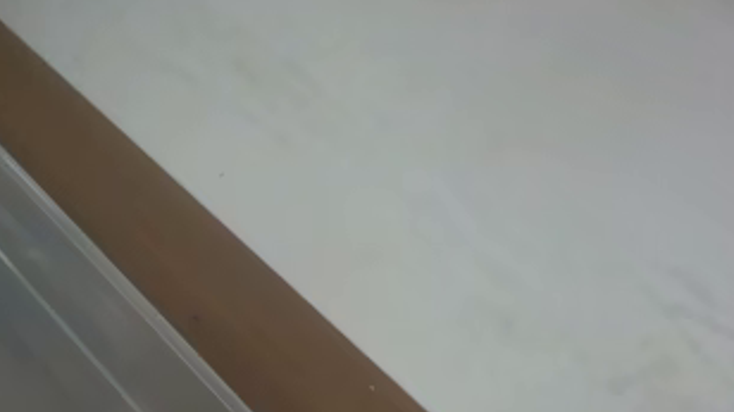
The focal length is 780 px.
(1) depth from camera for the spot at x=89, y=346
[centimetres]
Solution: ~29.3 cm.
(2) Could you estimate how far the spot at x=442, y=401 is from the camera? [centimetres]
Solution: ~64.5 cm.
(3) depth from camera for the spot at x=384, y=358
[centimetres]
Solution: ~65.8 cm.
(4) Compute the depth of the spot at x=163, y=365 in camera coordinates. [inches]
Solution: ~11.0 in.
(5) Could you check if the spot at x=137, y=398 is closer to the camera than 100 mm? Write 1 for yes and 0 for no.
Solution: 0
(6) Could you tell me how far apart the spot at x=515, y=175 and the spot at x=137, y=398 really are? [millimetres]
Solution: ~404 mm.
